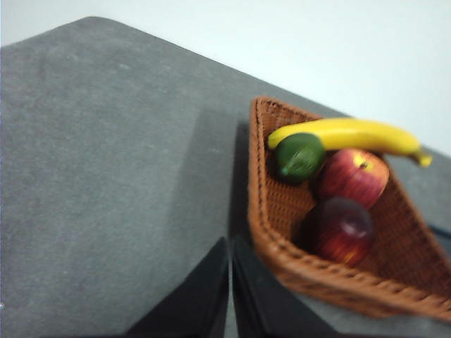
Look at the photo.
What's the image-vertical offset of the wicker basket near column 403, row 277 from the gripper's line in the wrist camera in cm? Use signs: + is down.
13.2

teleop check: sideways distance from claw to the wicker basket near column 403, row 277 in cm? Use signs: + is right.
16.2

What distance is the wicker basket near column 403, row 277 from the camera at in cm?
30.4

